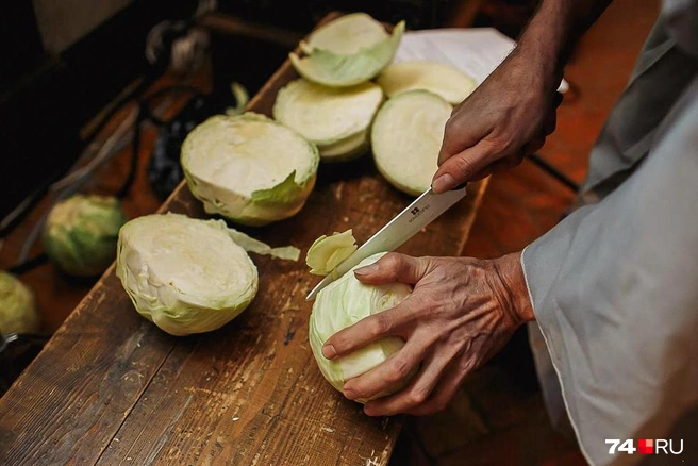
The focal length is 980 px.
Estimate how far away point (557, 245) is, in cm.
84.9
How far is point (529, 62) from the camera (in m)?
0.974
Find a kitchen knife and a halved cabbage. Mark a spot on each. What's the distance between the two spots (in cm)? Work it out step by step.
Kitchen knife: at (397, 231), depth ≈ 94.4 cm
Halved cabbage: at (347, 314), depth ≈ 86.6 cm
Offset across the image ≈ 8.8 cm
Depth offset = 94.4 − 86.6 = 7.8 cm
Straight-line distance = √(offset across the image² + depth offset²) = √(8.8² + 7.8²) = 11.8 cm
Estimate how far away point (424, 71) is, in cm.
119.9
